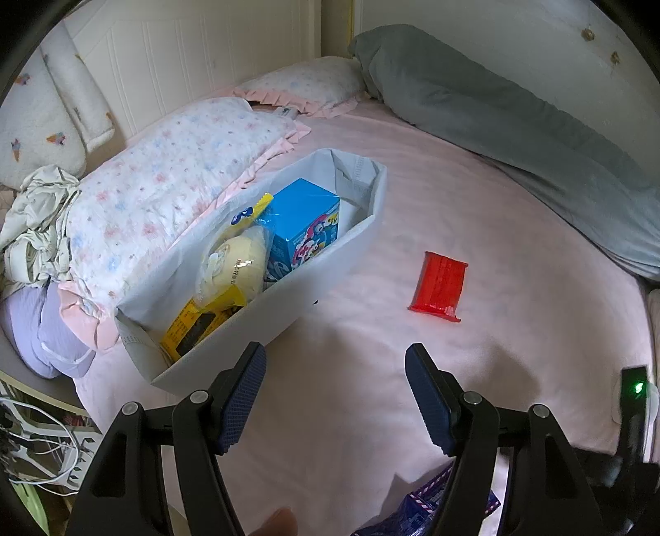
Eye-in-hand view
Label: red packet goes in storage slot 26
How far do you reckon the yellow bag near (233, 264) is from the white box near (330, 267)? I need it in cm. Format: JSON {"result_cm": 9}
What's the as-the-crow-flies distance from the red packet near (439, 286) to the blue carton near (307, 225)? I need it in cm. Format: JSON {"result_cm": 18}
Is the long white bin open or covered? The long white bin is open at the top.
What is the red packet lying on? The pink bed sheet
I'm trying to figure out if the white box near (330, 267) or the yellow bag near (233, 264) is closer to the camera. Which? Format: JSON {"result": "yellow bag"}
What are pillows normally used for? Resting your head on
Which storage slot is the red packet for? Slot 26
